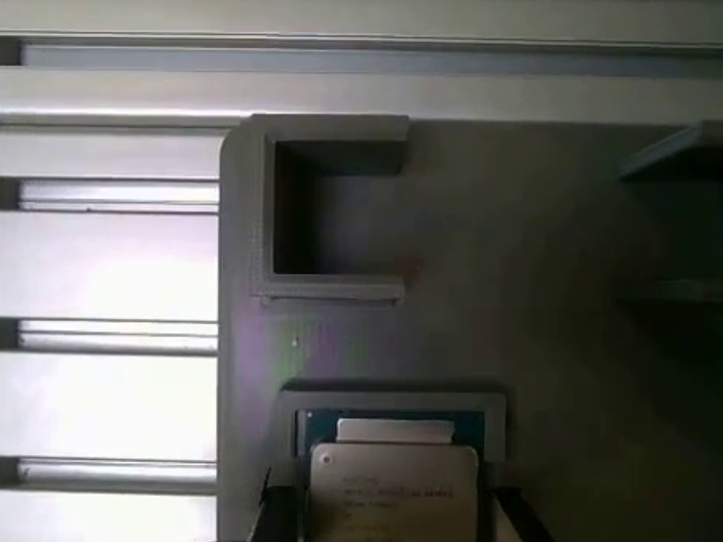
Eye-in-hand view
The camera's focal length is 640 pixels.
From the viewpoint of this photo, the grey holder @ (358,246) is 171 millimetres away.
The range from the camera to the cpu @ (395,515) is 154 millimetres.
Point (680,113) lies at roughly 179 millimetres from the camera.
In this image, the depth of point (621,223) is roughly 173 millimetres.
In this image, the depth of point (162,188) is roughly 178 millimetres.
From the viewpoint of this photo, point (470,260) is 171 millimetres away.
The camera sees point (451,165) at a depth of 173 millimetres.
